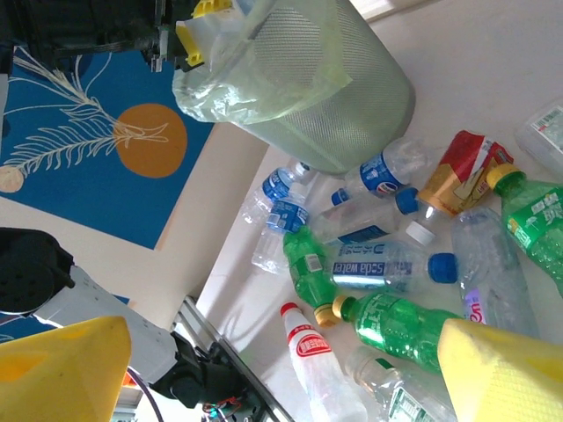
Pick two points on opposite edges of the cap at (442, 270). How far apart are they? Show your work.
Real size: about 3.1 cm
Endpoints: (442, 253), (442, 283)
Apparent size = 283 - 253 = 30 px
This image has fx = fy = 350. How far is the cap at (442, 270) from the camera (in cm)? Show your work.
Depth = focal length * real size / apparent size = 350 * 3.1 / 30 = 36.2 cm
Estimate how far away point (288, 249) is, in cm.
53.7
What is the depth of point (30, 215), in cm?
66.3
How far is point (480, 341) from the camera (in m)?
0.08
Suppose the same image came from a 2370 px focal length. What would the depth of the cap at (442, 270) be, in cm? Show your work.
Depth = focal length * real size / apparent size = 2370 * 3.1 / 30 = 244.9 cm
